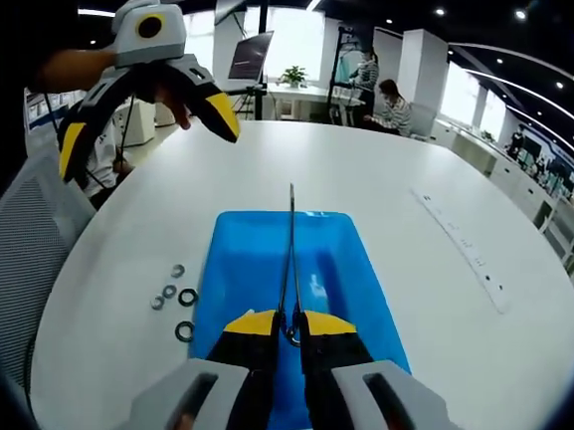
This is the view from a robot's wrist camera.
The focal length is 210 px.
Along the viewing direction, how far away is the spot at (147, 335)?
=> 12.9 centimeters
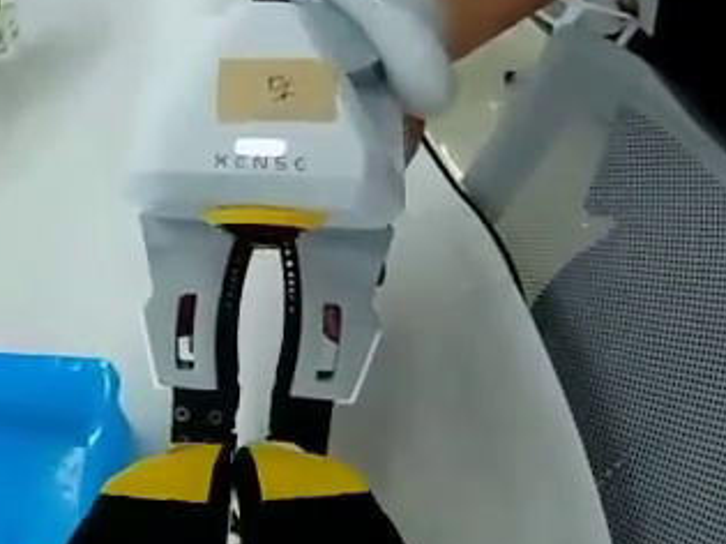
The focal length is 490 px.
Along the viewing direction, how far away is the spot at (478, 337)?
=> 29.7 centimeters
